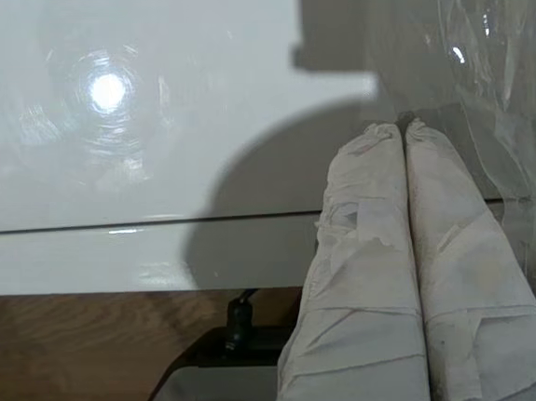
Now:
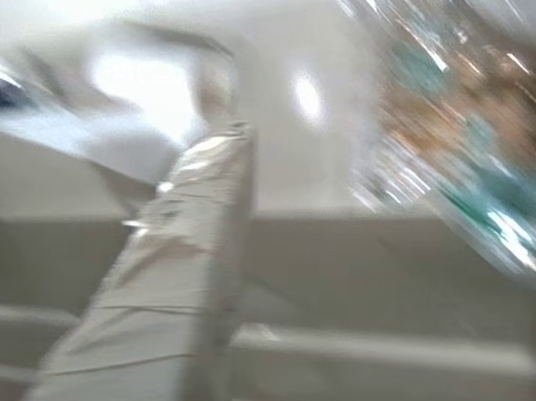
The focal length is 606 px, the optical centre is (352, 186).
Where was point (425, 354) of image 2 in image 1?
out of view
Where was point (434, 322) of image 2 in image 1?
out of view
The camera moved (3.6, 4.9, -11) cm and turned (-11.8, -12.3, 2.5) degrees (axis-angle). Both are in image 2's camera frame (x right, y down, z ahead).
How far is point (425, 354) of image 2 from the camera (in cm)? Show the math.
In image 1: out of view, so can't triangulate
Depth by eye ≈ 41.1 cm
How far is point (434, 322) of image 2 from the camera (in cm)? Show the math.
In image 1: out of view, so can't triangulate
Depth by eye ≈ 42.9 cm
